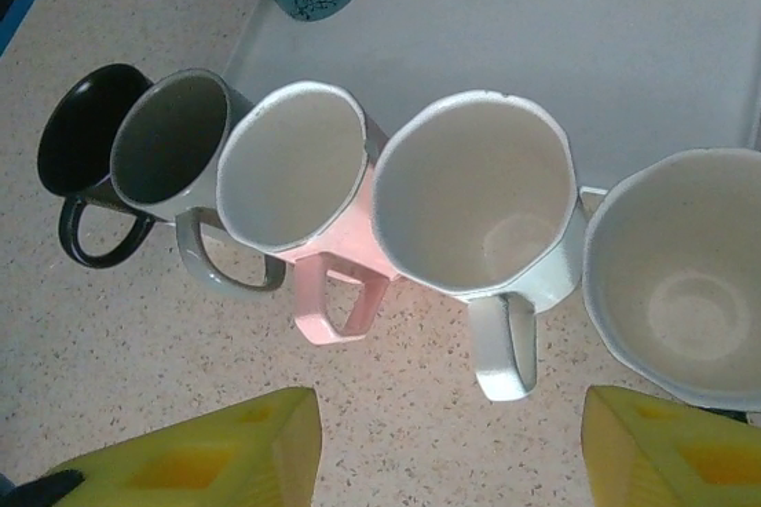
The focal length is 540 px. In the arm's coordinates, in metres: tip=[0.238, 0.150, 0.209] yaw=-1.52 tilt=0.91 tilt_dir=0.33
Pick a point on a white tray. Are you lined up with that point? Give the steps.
White tray: pixel (637, 32)
Spot straight below the gripper: (587, 430)
Error right in the image ≈ 0.055 m
Error up in the image ≈ 0.222 m
Image right, in the arm's axes = (cos(yaw), sin(yaw)) = (cos(-1.52), sin(-1.52)) = (0.051, -0.999)
Image up, in the arm's axes = (-sin(yaw), cos(yaw)) = (0.999, 0.051)
Move = error right · image right + error up · image up = 0.055 · (0.051, -0.999) + 0.222 · (0.999, 0.051) = (0.225, -0.044) m
Target = tip + move = (0.238, 0.150) + (0.225, -0.044) = (0.463, 0.106) m
Distance to move = √(0.225² + (-0.044)²) = 0.229 m
Lined up (within 0.02 m)? 0.229 ≥ 0.02, so no
